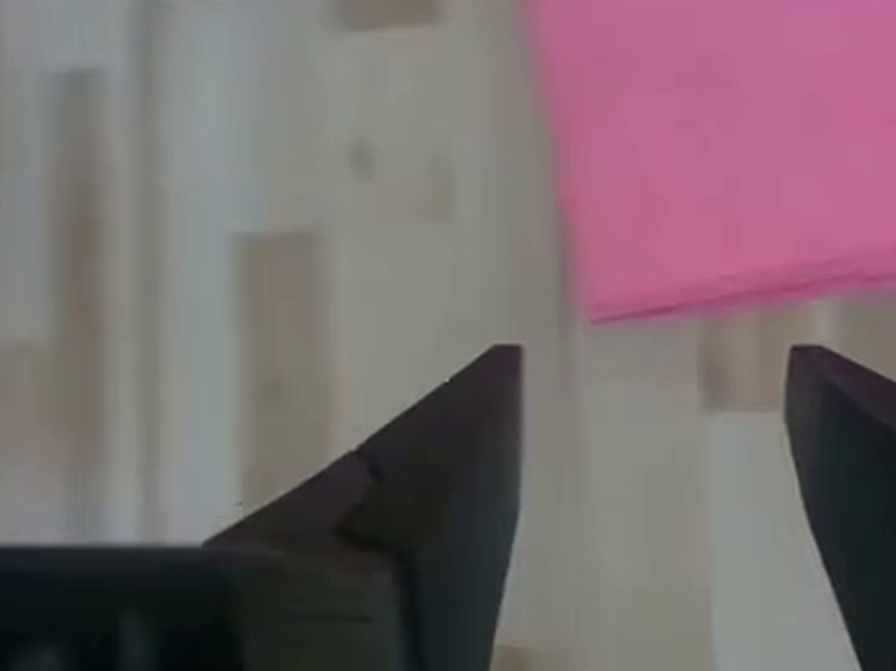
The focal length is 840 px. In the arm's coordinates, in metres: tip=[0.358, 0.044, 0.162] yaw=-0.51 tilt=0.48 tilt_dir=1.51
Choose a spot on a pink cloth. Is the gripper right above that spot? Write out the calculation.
Pink cloth: pixel (788, 153)
Spot straight below the gripper: (725, 326)
Gap right in the picture: about 0.023 m
Gap up in the picture: about 0.057 m
Picture right, in the arm's axes = (cos(yaw), sin(yaw)) = (cos(-0.51), sin(-0.51)) = (0.873, -0.488)
Picture up, in the arm's axes = (-sin(yaw), cos(yaw)) = (0.488, 0.873)
Move = gap right * picture right + gap up * picture up = 0.023 * (0.873, -0.488) + 0.057 * (0.488, 0.873) = (0.048, 0.039) m
Target = tip + move = (0.358, 0.044) + (0.048, 0.039) = (0.406, 0.083) m
Distance to move = sqrt(0.048^2 + 0.039^2) = 0.062 m
Lined up (within 0.02 m)? 0.062 >= 0.02, so no
